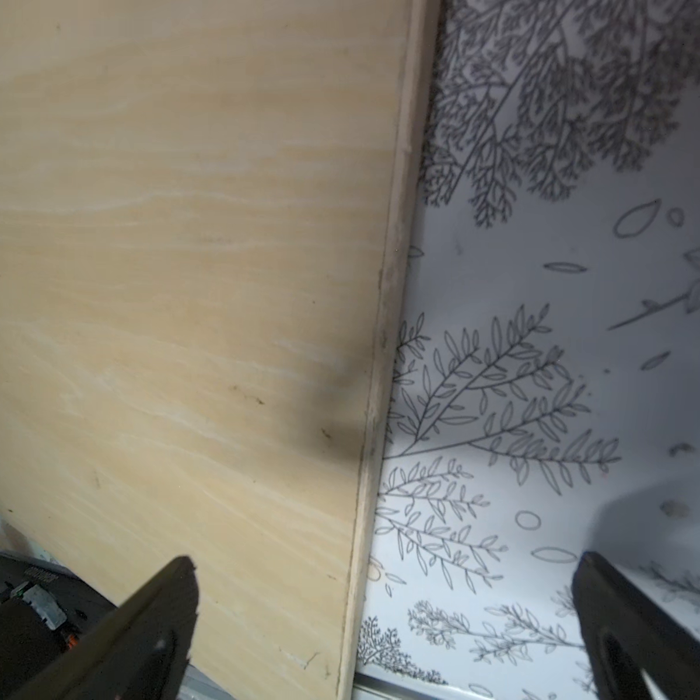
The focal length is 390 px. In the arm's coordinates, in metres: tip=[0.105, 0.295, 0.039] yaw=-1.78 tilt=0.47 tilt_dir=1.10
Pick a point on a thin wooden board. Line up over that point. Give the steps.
Thin wooden board: at (117, 185)
Going straight down, the gripper lands at: (425, 500)
Error right in the picture: about -0.109 m
Error up in the picture: about 0.083 m
Picture right, in the arm's axes = (cos(yaw), sin(yaw)) = (cos(-1.78), sin(-1.78)) = (-0.208, -0.978)
Picture up, in the arm's axes = (-sin(yaw), cos(yaw)) = (0.978, -0.208)
Move = error right * picture right + error up * picture up = -0.109 * (-0.208, -0.978) + 0.083 * (0.978, -0.208) = (0.104, 0.089) m
Target = tip + move = (0.105, 0.295) + (0.104, 0.089) = (0.209, 0.384) m
Length of the move = sqrt(0.104^2 + 0.089^2) = 0.137 m
Lined up before moving (within 0.02 m)? 0.137 >= 0.02, so no
